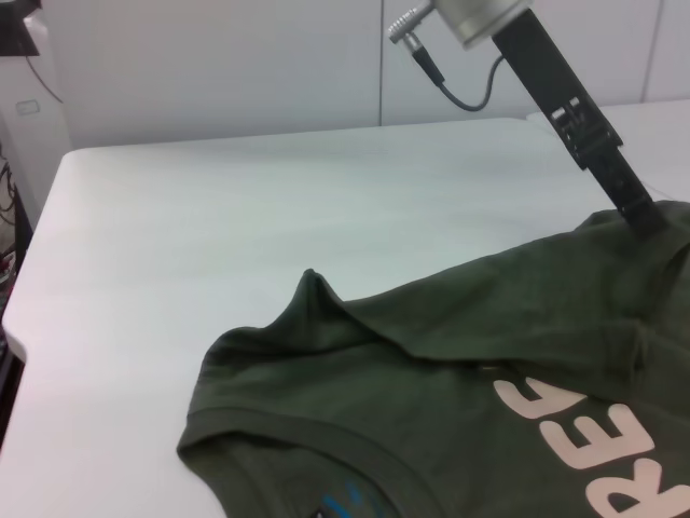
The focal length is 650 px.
**how far is pixel (x=542, y=452) from pixel (x=485, y=120) in real life**
0.635 metres

**I want to know how far pixel (x=116, y=471) is from the camera.**
0.333 metres

**closer one? pixel (x=105, y=409) / pixel (x=279, y=213)**
pixel (x=105, y=409)

